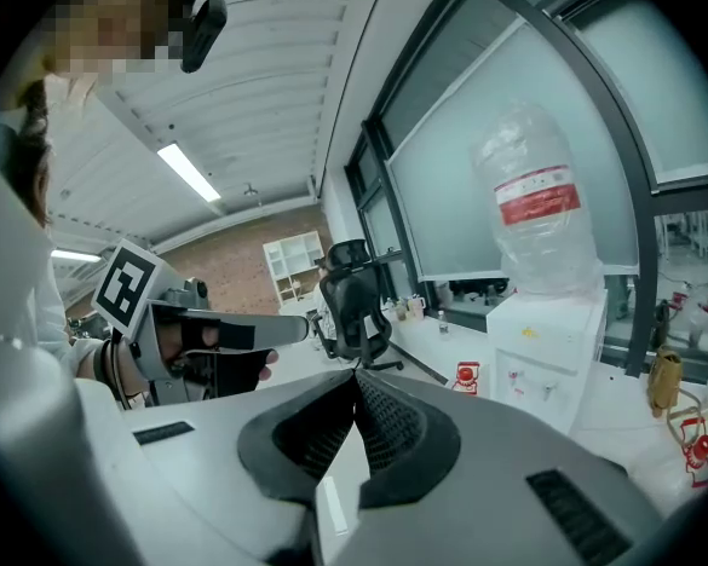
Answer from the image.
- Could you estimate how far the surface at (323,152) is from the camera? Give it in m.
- 2.165 metres.
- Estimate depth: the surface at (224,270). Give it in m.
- 2.996 metres.
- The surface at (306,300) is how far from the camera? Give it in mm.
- 2907 millimetres.
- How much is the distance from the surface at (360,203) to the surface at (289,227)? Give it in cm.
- 158.1 centimetres.
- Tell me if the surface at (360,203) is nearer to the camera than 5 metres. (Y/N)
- Y.
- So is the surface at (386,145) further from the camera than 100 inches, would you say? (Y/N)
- N.
